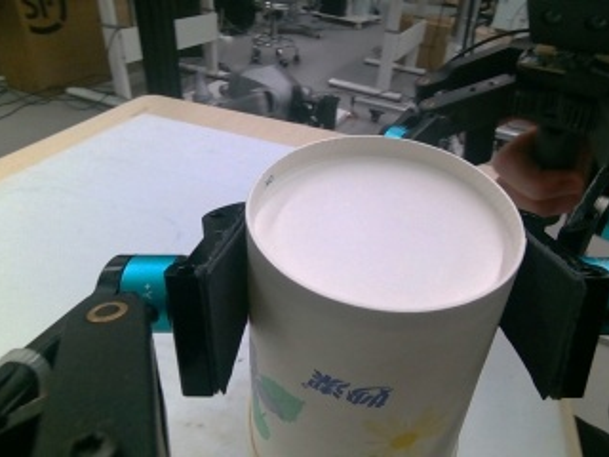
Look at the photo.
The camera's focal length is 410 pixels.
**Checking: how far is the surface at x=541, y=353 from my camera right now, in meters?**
0.080 m.

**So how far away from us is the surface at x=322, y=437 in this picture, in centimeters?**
8.8 cm.

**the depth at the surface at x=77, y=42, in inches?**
85.6 in.

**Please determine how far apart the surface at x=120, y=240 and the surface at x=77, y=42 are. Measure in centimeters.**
229.9 cm.

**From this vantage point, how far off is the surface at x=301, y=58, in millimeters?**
3201 mm.

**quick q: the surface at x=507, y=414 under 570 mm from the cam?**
Yes.

